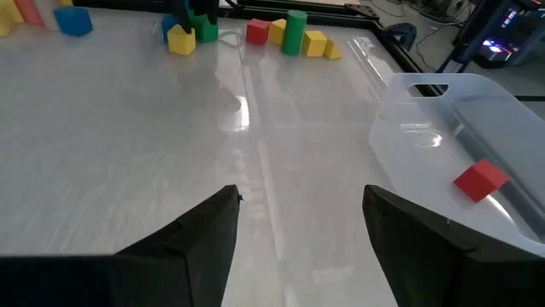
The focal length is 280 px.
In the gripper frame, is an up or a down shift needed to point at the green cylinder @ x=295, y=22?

Up

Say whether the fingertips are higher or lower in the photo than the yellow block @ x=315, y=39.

Lower

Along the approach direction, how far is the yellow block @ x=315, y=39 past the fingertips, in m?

0.396 meters

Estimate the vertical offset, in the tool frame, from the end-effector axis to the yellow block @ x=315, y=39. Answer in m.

0.071 meters up

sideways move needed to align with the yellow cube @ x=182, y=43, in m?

0.143 meters to the left

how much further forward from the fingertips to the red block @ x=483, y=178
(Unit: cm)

15.9 centimeters

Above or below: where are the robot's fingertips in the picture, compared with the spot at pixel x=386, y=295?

Above

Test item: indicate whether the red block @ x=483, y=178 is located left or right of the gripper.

Right

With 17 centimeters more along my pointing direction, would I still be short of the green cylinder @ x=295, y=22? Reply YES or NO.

YES

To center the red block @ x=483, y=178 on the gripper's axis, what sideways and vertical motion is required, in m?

0.206 meters to the right and 0.067 meters down

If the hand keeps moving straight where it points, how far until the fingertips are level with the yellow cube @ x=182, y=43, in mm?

342 millimeters

